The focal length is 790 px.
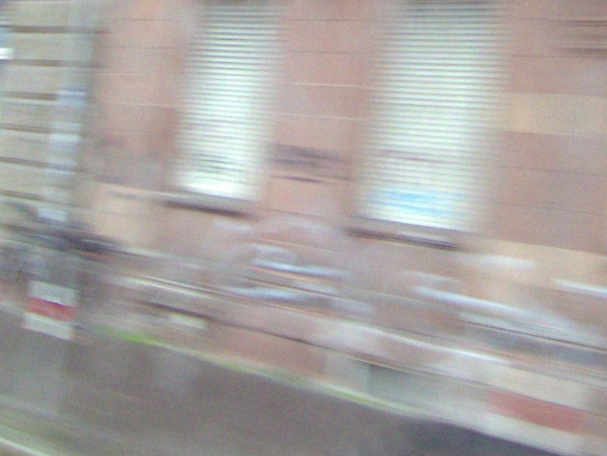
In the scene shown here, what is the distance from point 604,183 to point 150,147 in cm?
425

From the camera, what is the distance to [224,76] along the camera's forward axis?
7.83m

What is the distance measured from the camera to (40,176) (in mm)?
8530

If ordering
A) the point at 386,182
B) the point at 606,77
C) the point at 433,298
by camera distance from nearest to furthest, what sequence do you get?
the point at 606,77, the point at 433,298, the point at 386,182

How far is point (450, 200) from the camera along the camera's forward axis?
22.0ft

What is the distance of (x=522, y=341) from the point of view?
601cm

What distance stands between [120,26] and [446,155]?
372 centimetres

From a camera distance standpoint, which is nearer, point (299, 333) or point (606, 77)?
point (606, 77)

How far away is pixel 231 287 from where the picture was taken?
7383 millimetres

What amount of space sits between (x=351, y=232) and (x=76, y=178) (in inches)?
128

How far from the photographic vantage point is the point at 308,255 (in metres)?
6.98

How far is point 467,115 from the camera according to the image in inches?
263

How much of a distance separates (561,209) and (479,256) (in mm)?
714

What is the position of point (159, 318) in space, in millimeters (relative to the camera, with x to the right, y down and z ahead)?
(-1397, 838, 7638)

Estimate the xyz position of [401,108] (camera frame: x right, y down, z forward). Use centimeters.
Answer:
(86, -100, 694)

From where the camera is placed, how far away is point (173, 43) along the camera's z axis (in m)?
7.85

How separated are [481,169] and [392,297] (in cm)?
125

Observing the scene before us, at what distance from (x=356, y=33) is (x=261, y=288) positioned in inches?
91.5

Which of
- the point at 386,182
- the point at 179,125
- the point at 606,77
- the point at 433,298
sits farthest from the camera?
the point at 179,125

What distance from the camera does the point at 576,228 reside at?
5.97 metres

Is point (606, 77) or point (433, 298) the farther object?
point (433, 298)

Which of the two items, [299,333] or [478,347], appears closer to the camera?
[478,347]

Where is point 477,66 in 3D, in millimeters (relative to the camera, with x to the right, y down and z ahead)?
(1447, -1297, 6643)
